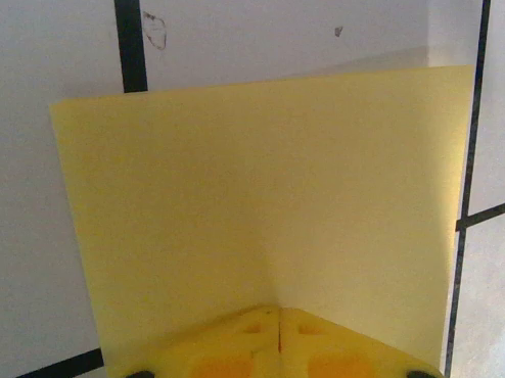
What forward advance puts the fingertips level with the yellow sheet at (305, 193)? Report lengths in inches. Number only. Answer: 0.4
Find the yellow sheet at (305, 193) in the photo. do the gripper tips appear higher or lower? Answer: lower
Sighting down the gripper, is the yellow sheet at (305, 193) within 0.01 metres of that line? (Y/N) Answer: N
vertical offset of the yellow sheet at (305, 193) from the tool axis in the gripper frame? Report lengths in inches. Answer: up: 1.2
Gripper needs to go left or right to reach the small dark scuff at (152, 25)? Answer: left
